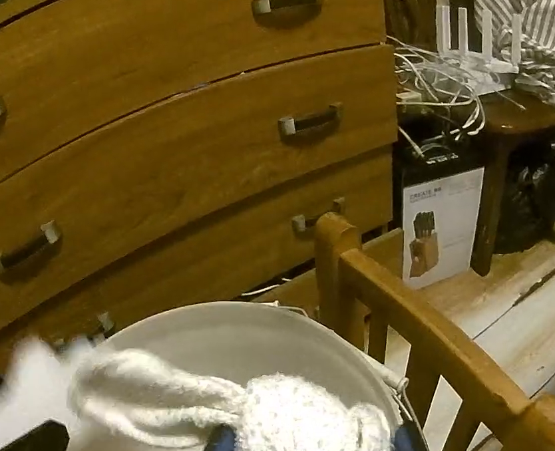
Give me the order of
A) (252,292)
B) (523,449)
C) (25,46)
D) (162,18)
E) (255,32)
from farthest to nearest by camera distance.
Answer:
(252,292), (255,32), (162,18), (25,46), (523,449)

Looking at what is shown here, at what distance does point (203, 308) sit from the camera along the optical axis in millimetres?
272

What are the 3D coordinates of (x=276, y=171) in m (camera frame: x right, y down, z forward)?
(-0.002, -0.082, 0.622)

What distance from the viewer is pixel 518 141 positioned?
788 mm

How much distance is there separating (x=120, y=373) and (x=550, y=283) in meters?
1.079

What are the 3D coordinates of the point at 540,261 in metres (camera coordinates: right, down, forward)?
(0.713, 0.060, 0.961)

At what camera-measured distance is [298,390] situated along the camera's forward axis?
112 millimetres

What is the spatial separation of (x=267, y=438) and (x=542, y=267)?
3.610 ft

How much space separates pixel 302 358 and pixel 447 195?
2.267ft

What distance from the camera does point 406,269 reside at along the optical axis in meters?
0.903

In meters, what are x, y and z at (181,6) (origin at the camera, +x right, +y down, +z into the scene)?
(-0.122, -0.282, 0.455)

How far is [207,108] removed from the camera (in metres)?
0.531

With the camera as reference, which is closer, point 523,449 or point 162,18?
point 523,449

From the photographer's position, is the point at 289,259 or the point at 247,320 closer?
the point at 247,320

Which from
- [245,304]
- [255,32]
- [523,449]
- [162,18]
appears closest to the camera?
[523,449]

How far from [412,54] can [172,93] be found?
66.5 cm

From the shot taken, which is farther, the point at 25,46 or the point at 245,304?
the point at 25,46

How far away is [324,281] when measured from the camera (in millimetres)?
339

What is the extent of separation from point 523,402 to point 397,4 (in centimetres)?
102.6

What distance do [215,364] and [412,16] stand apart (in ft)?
3.429

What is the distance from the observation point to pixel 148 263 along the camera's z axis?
1.942ft

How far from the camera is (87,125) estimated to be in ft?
1.528

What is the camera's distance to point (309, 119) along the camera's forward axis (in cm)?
59.5
